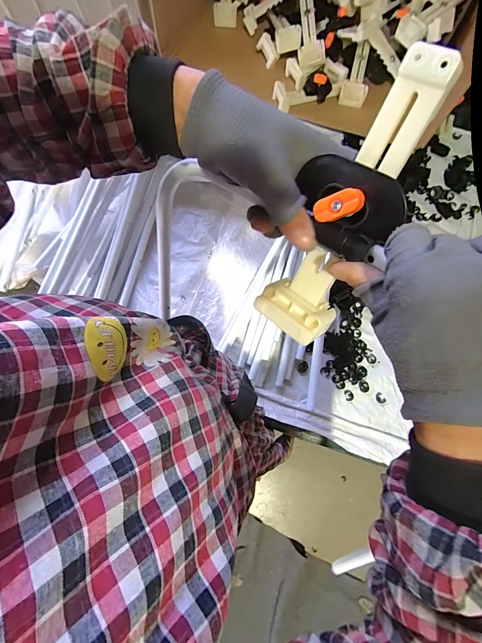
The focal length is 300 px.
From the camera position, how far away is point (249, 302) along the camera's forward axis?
2.096 ft

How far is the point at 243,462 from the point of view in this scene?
325mm

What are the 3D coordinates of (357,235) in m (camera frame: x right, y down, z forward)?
(0.078, -0.057, 0.201)

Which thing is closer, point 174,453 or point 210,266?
point 174,453

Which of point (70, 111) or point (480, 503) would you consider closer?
point (480, 503)

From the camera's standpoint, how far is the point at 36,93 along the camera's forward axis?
0.198m

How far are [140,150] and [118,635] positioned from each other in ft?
0.887

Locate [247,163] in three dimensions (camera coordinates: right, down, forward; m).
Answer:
(0.004, -0.102, 0.195)

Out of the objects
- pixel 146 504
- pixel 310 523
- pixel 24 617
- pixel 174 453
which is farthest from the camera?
pixel 310 523

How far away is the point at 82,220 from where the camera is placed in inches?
24.22

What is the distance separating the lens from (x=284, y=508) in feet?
3.966

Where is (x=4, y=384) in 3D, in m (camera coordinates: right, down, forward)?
(-0.085, 0.023, 0.108)

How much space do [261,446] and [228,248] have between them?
0.436 m

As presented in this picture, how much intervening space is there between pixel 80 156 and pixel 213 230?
49.1 cm

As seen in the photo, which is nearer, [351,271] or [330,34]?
[351,271]

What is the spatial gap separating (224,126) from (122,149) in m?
0.078

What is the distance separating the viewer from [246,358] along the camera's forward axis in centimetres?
61.3

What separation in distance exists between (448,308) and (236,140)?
0.510 feet

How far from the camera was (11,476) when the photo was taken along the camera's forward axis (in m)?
0.122

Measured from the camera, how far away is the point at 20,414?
0.117 metres

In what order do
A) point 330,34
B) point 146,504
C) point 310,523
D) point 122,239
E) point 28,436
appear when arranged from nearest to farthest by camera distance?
1. point 28,436
2. point 146,504
3. point 122,239
4. point 330,34
5. point 310,523

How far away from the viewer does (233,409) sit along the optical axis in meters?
0.378

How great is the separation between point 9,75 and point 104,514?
266mm
